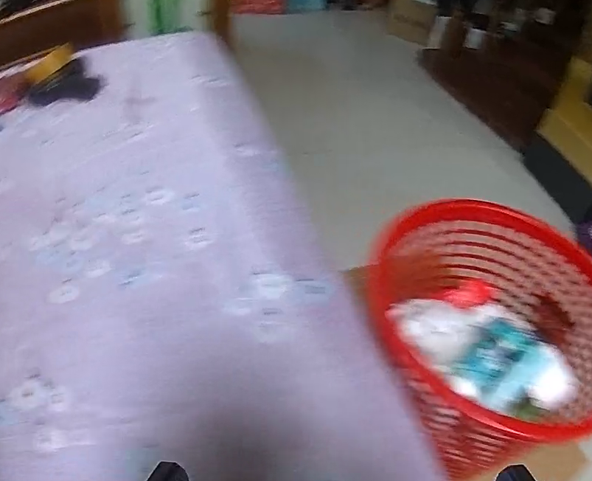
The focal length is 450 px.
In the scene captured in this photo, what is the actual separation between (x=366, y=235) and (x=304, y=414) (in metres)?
1.32

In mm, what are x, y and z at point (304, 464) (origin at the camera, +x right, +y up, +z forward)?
(3, -113, 210)

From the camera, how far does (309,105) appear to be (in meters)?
2.26

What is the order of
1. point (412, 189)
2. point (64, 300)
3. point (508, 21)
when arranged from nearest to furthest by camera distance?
point (64, 300), point (412, 189), point (508, 21)

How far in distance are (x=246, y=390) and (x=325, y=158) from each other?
168.7cm

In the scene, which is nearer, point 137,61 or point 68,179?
point 68,179

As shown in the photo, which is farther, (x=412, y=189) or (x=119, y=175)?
(x=412, y=189)

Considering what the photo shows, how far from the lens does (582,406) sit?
25.4cm

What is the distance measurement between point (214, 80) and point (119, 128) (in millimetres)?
156

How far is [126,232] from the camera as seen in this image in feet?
1.15

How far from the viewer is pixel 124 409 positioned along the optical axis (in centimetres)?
23.5

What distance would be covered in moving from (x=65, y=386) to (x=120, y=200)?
7.24 inches

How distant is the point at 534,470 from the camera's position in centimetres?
35.7

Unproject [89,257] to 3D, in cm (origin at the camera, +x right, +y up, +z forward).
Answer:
(-16.1, -0.6, 33.0)

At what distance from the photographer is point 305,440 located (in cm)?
22.0

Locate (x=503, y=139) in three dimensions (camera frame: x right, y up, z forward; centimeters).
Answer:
(106.2, 57.9, 218.7)

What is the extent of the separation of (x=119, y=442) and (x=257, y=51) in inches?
119.23

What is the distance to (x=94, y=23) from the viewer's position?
86.3 cm

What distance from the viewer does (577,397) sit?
0.27m

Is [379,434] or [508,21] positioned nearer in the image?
[379,434]

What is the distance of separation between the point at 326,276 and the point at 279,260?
0.04m

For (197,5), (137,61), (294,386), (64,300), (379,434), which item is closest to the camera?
(379,434)

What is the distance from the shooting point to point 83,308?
0.956 feet
